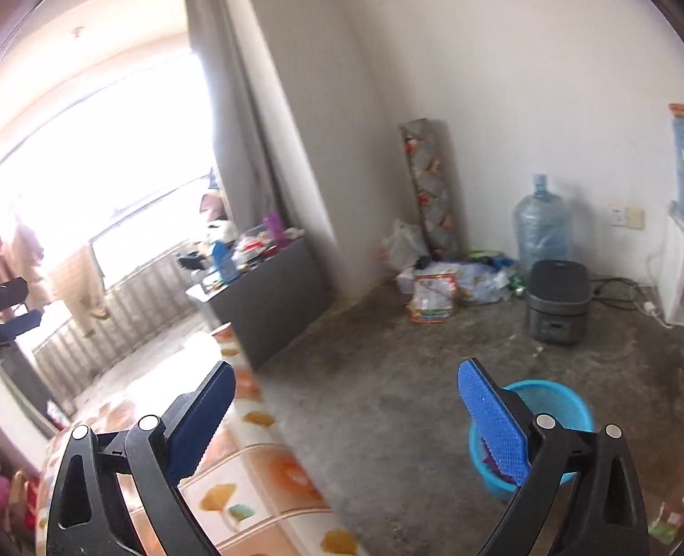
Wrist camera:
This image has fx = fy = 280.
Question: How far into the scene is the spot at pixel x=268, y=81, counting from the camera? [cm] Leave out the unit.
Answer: 103.9

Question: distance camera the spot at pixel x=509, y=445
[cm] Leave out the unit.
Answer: 5.9

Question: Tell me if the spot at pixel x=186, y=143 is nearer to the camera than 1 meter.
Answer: No.

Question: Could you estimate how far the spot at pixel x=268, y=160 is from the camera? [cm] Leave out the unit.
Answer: 136.3

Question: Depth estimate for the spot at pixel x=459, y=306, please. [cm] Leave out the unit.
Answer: 110.0

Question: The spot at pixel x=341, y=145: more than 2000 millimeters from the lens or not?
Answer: No.

